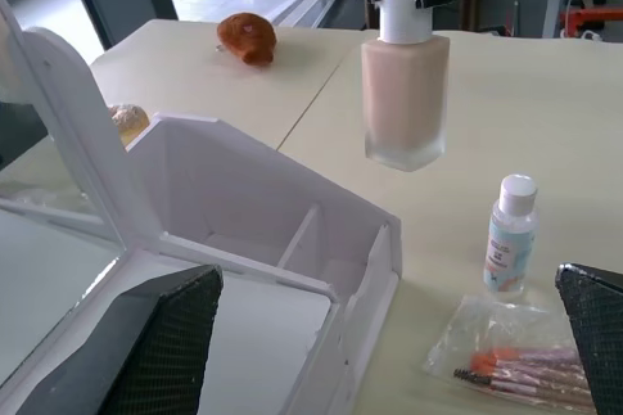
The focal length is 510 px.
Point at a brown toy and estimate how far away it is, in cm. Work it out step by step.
Location: (248, 35)
Edge pixels: (227, 18), (273, 56)
Size in the image = sqrt((273 - 227)^2 + (56 - 18)^2) = 60 px
Real size ≈ 8.4 cm
Depth = focal length * real size / size in the image = 510 * 8.4 / 60 = 71.4 cm
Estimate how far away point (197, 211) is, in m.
0.40
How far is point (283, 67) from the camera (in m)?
0.72
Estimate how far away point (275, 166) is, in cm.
36.2
